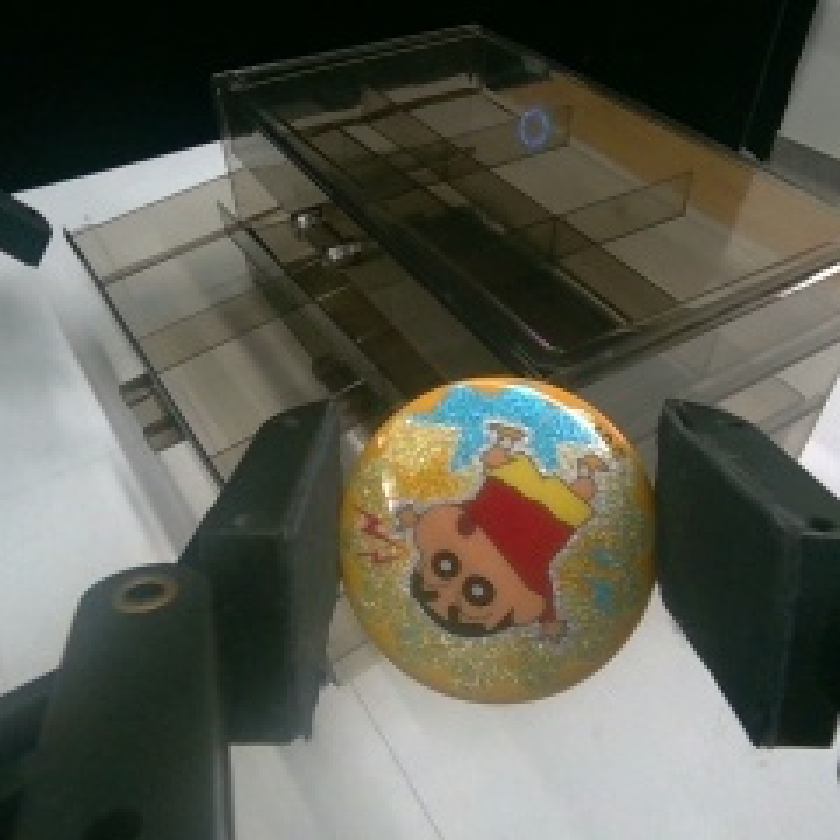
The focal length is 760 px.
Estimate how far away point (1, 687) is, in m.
0.235
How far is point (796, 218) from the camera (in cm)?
23.6
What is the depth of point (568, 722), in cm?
22.2
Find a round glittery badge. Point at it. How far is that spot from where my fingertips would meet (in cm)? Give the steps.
Where the fingertips would meet: pixel (492, 463), depth ≈ 11.2 cm
Round glittery badge: pixel (498, 509), depth ≈ 8.6 cm
Forward = object depth − fingertip depth = 8.6 − 11.2 = -2.6 cm
Right of the fingertips ≈ -0.1 cm
Down from the fingertips ≈ 0.4 cm
Total distance = √(forward² + right² + down²) = √((-2.6)² + (-0.1)² + 0.4²) = 2.6 cm
